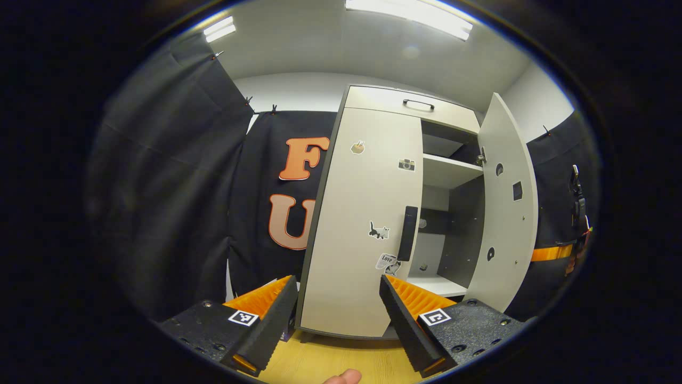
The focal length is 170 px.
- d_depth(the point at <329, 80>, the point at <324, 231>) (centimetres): 118
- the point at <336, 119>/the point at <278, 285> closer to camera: point at <278, 285>
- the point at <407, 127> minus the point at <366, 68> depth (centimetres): -108
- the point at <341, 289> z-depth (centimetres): 37
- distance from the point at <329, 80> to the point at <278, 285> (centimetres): 218
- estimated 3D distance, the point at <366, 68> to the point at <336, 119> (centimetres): 189
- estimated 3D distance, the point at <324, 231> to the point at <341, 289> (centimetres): 18
